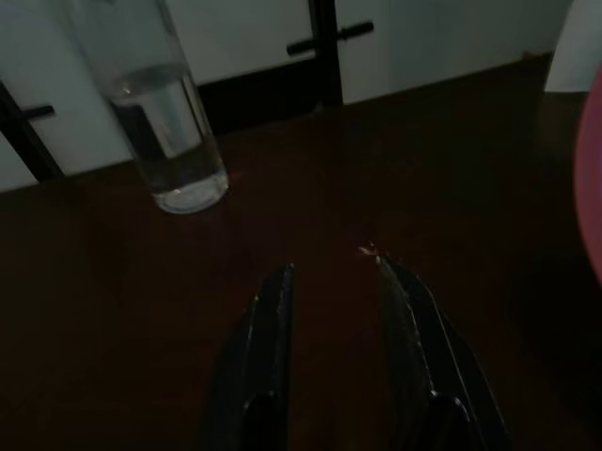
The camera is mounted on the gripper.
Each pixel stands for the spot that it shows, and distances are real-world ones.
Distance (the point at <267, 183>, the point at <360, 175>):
0.09 m
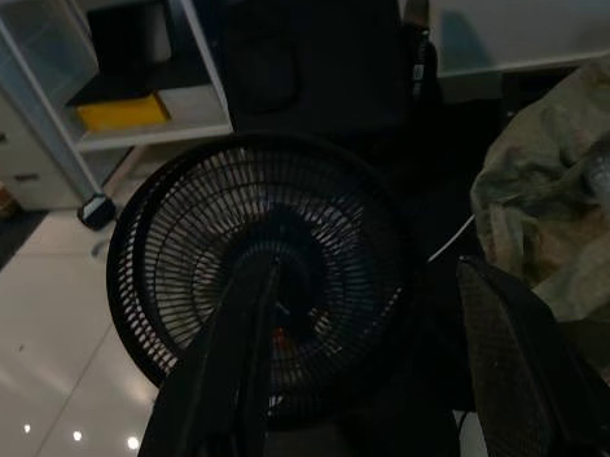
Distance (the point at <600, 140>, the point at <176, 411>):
0.67 m
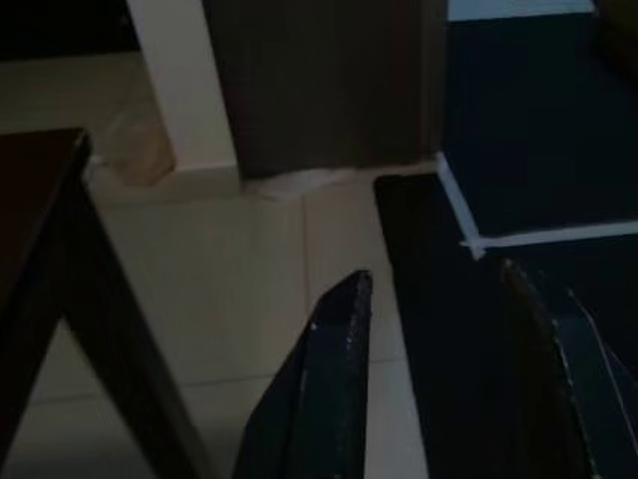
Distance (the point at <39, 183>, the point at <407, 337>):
0.81 m
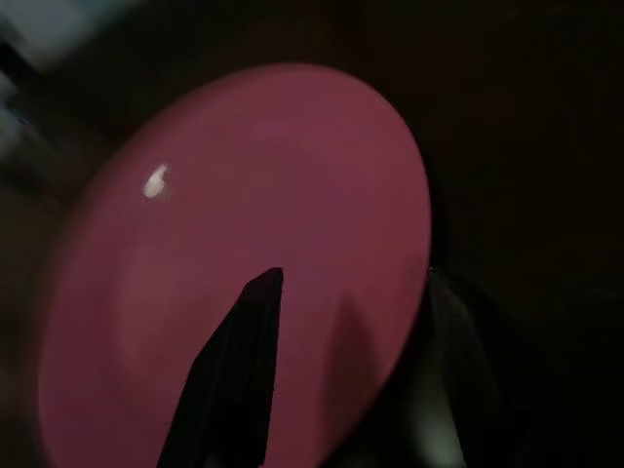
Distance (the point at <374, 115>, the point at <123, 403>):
0.16 m
